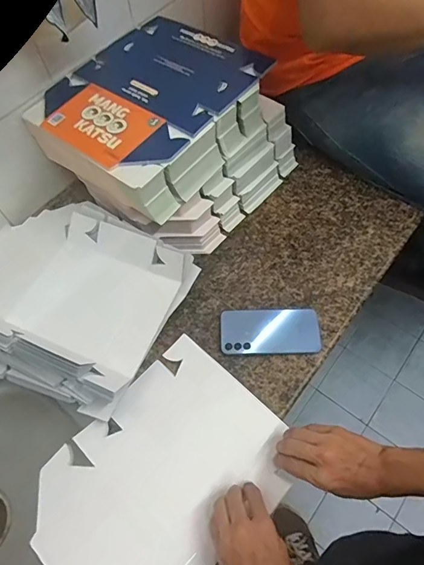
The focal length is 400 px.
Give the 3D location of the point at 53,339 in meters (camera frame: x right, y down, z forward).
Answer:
(-0.243, 0.088, 0.620)

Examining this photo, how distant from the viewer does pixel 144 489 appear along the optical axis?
55.8cm

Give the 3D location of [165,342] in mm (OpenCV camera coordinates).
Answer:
(-77, 100, 670)

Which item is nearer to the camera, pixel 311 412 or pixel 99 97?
pixel 99 97

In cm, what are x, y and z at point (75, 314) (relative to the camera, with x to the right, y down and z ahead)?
(-21.6, 5.0, 64.1)

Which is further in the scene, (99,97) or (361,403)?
(361,403)

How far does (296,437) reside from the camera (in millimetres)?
530

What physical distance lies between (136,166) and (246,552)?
1.689 ft

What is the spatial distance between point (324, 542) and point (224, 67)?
129.0 cm

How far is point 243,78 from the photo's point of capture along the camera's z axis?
2.203ft

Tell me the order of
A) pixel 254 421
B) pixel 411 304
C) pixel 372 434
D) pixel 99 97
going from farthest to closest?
pixel 411 304
pixel 372 434
pixel 99 97
pixel 254 421

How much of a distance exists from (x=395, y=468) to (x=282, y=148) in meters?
0.571

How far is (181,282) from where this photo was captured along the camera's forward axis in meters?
0.658

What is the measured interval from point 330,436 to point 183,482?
0.700 feet

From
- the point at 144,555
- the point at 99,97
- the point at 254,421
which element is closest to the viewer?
the point at 144,555

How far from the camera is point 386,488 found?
0.480m

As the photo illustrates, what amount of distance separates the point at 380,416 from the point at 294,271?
90.1cm

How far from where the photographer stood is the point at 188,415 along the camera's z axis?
61.4cm

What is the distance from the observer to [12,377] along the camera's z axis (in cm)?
60.0

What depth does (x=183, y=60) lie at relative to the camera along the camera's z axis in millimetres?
708

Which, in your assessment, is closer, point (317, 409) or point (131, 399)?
point (131, 399)

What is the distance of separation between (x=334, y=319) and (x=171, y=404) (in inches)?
11.74

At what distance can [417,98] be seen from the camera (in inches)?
26.44
